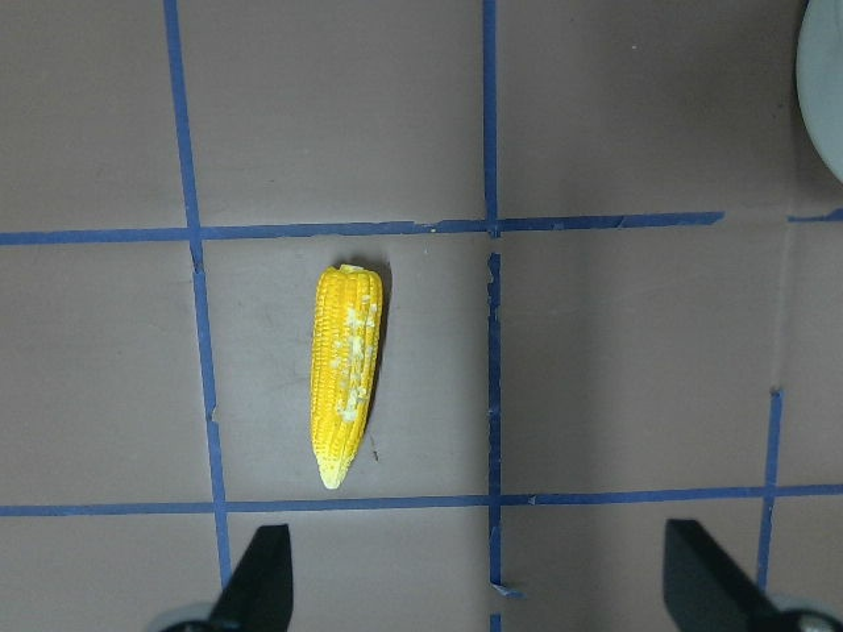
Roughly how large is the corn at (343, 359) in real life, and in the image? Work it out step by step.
True size ≈ 18.3 cm
Opposite edges: (334, 488), (351, 266)
Size in the image = √((351 - 334)² + (488 - 266)²) = 223 px
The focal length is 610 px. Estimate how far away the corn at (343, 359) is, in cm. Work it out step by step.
Distance = focal length × true size / size in the image = 610 × 18.3 / 223 = 50.1 cm
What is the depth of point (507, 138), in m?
0.478
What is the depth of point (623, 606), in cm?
55.7
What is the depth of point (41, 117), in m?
0.474
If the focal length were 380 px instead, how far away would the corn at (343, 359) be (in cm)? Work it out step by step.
Distance = focal length × true size / size in the image = 380 × 18.3 / 223 = 31.2 cm
